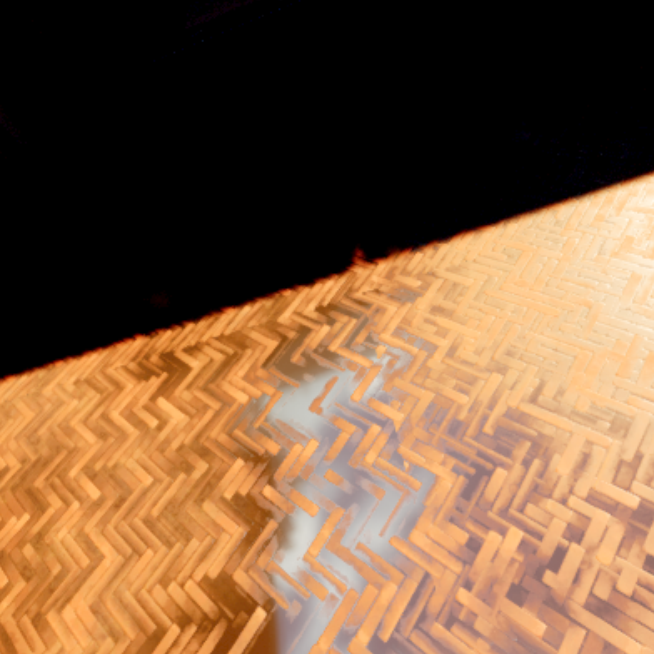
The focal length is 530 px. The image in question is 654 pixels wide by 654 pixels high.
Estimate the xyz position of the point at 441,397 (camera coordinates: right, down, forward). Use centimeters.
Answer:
(80, 49, 394)

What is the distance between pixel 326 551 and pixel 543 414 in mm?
1662

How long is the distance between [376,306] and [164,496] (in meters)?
2.25

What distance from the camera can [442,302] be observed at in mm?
4407

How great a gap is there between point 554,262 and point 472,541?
222 cm

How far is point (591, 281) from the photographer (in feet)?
13.6

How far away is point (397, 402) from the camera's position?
4016 mm

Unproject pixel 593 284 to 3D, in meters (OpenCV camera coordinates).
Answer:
(1.97, -0.34, 4.11)

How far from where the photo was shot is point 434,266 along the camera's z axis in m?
4.65

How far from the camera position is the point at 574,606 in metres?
3.06

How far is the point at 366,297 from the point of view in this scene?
4.67 m

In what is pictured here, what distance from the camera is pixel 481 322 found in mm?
4195

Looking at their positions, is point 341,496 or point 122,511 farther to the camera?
point 122,511

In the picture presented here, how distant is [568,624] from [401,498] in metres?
1.07

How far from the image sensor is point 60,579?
399 cm

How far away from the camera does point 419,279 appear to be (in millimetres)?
4615

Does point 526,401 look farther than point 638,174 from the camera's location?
No

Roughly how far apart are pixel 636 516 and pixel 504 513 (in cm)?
69

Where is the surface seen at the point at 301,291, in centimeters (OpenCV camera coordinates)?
(-25, -35, 494)

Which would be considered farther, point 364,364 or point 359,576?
point 364,364

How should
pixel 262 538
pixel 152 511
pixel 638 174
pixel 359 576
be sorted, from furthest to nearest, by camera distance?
pixel 638 174
pixel 152 511
pixel 262 538
pixel 359 576

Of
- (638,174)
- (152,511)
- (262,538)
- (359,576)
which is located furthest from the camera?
(638,174)

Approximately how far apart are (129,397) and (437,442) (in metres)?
2.74
